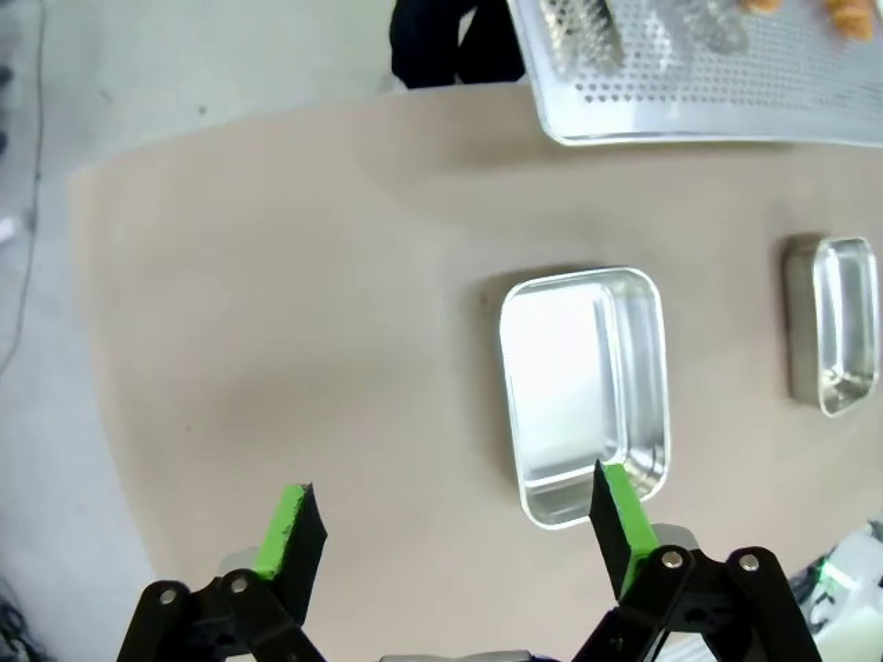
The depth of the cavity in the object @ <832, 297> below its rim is 0.047 m.
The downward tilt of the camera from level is 79 deg.
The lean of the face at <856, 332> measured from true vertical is 13 deg.
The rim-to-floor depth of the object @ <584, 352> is 0.050 m.
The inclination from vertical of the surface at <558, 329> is 89 deg.
